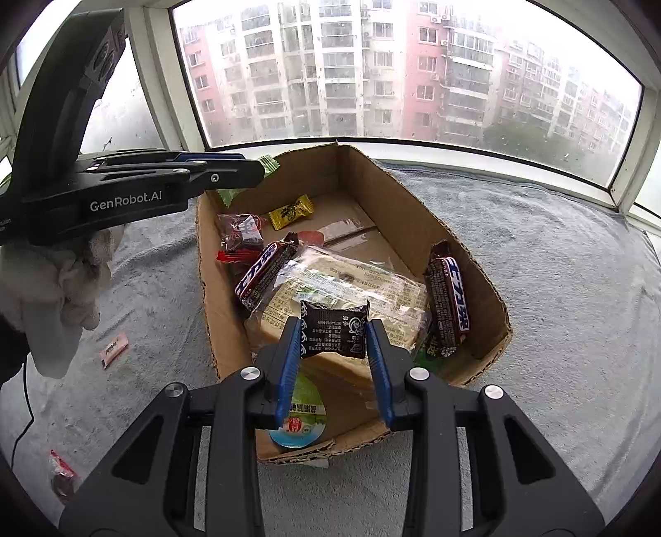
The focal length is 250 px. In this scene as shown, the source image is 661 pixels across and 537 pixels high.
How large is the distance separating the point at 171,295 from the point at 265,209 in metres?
0.141

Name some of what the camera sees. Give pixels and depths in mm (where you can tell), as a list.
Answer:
- black snack packet (334, 329): 117 mm
- grey blanket (558, 264)

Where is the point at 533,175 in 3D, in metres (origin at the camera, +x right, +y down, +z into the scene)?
(0.329, -0.139, 0.301)

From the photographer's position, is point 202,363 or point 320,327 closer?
point 320,327

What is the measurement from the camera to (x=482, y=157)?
1.053ft

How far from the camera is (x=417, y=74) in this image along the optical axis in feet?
0.845

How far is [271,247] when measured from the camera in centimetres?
19.9

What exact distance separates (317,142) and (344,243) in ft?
0.654

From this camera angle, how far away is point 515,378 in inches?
5.85

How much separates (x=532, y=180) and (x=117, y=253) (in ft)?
2.107

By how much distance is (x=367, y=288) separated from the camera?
6.62 inches

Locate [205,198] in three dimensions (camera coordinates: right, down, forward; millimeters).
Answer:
(-126, -63, 225)

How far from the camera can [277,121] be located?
33.9 centimetres

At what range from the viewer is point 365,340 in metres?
0.114

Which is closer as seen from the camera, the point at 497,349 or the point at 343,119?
the point at 497,349

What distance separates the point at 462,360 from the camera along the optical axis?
16.3 cm

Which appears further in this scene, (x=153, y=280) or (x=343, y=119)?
(x=343, y=119)

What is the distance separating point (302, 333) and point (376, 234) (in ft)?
0.521
